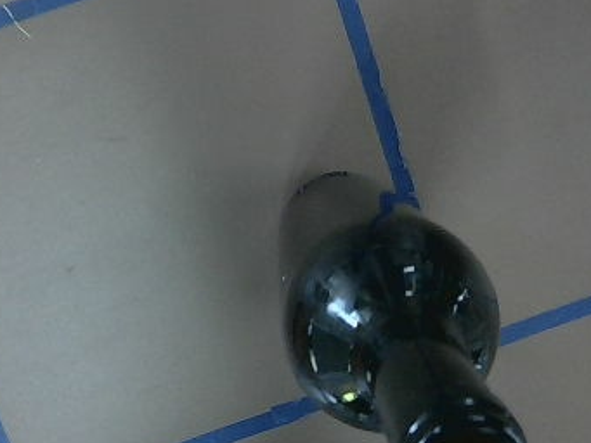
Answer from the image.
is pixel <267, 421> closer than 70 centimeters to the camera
yes
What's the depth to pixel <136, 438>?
42.7 centimeters
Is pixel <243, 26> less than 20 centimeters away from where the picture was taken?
no
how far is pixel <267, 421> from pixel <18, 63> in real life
22.2 centimeters
